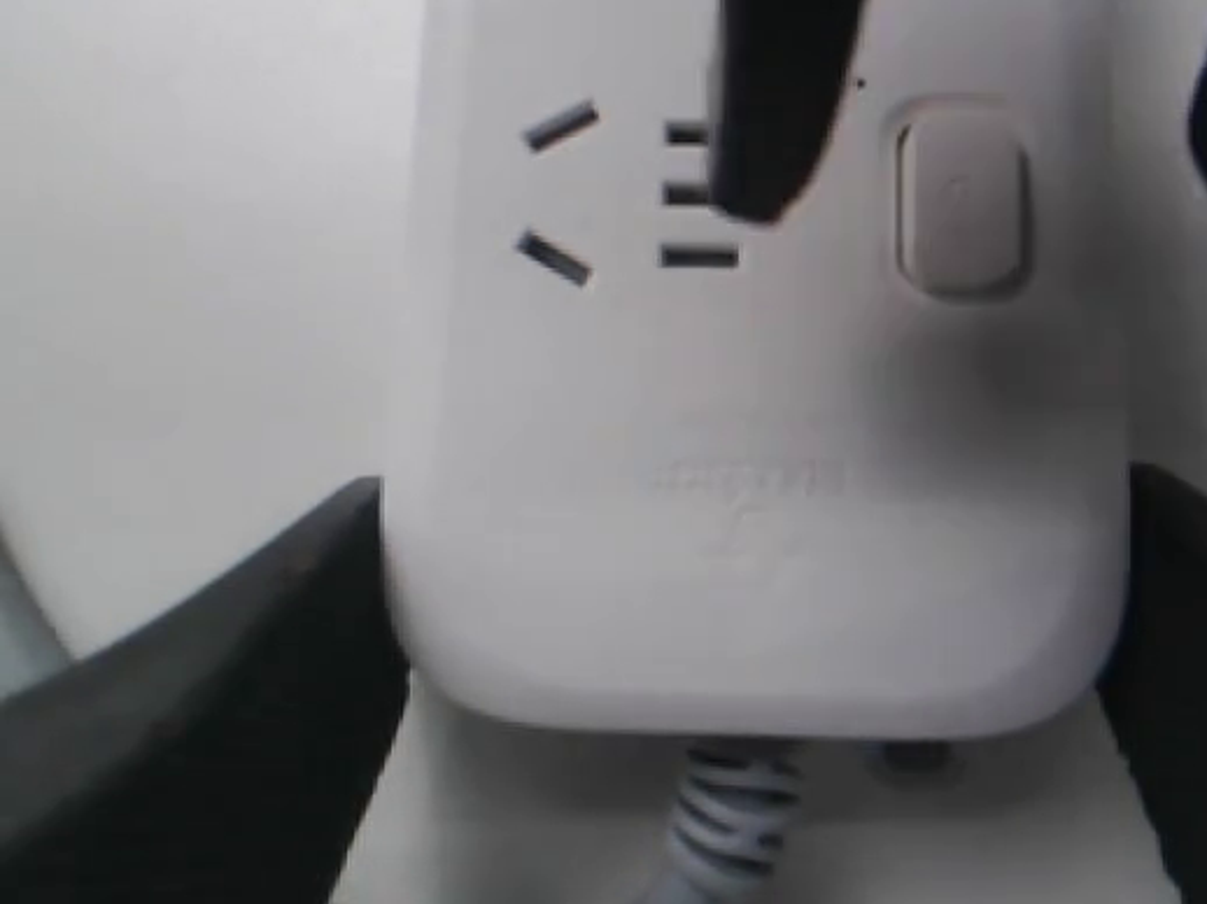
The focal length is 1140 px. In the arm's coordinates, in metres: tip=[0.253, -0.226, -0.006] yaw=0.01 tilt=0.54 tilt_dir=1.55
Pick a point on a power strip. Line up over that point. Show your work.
Power strip: at (746, 464)
Going straight down, the gripper lands at: (757, 601)
Error right in the image ≈ -0.002 m
Error up in the image ≈ 0.014 m
Image right, in the arm's axes = (cos(yaw), sin(yaw)) = (cos(0.01), sin(0.01)) = (1.000, 0.010)
Image up, in the arm's axes = (-sin(yaw), cos(yaw)) = (-0.010, 1.000)
Move = error right × image right + error up × image up = -0.002 × (1.000, 0.010) + 0.014 × (-0.010, 1.000) = (-0.002, 0.014) m
New position = tip + move = (0.253, -0.226) + (-0.002, 0.014) = (0.251, -0.212) m
Length of the move = √((-0.002)² + 0.014²) = 0.014 m
Lined up to begin with (within 0.02 m)? 0.014 < 0.02, so yes
